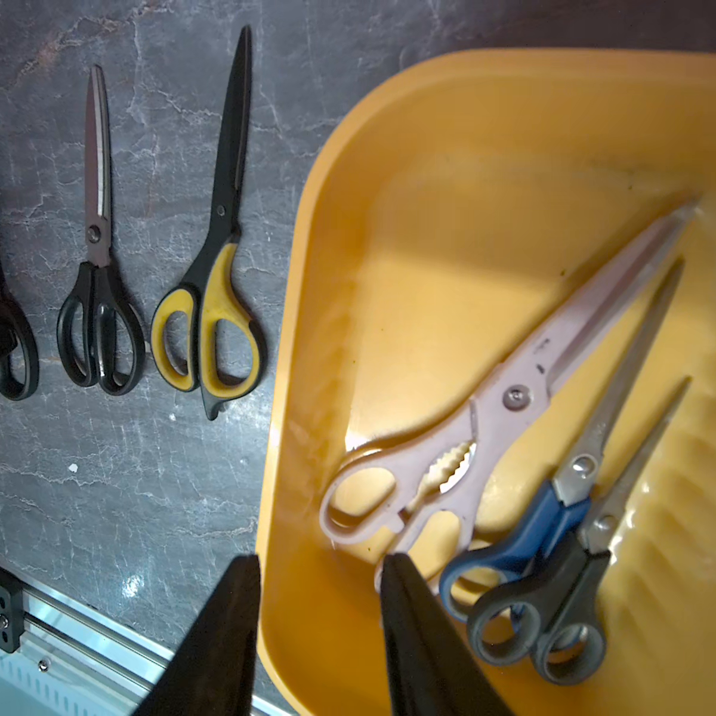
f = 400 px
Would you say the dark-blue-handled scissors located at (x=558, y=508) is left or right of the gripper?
right
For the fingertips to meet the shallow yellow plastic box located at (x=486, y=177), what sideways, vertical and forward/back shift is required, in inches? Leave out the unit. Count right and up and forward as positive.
2.8, 2.9, 4.7
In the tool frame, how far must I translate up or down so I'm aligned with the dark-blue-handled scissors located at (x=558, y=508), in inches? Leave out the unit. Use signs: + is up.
-2.0
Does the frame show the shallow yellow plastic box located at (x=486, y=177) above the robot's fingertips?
Yes.
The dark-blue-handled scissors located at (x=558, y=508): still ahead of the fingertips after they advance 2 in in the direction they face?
Yes.
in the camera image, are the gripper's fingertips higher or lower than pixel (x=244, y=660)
Higher.
